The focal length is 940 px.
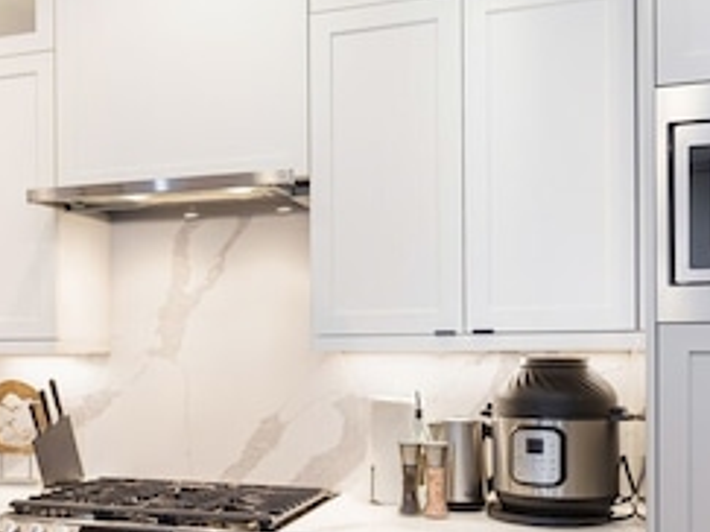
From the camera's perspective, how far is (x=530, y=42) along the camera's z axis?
2462mm

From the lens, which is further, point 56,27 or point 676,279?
point 56,27

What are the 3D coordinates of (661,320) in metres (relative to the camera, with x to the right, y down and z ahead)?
(0.62, 0.12, 2.07)

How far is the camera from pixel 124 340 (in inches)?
119

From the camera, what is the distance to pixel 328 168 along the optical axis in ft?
8.36

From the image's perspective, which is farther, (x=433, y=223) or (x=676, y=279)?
(x=433, y=223)

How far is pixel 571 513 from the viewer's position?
2.35 m

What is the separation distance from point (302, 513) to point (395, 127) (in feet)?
3.39

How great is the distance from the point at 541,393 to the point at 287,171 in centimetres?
86

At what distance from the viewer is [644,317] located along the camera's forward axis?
84.0 inches

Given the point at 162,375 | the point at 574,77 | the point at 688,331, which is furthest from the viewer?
the point at 162,375

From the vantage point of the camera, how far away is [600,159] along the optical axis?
7.85ft

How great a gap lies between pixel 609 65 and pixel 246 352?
4.24ft

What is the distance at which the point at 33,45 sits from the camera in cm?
279

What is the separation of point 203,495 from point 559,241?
1.15 m

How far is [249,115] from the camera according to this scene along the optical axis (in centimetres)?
261

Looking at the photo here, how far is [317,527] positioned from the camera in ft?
7.48

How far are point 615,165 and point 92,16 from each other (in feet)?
4.96

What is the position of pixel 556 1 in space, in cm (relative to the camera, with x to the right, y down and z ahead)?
(47, -63, 245)

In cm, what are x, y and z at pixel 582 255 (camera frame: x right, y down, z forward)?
(53, -2, 238)

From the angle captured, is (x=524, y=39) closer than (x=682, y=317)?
No

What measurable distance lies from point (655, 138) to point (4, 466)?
2247mm

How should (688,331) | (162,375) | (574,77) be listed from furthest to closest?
(162,375), (574,77), (688,331)
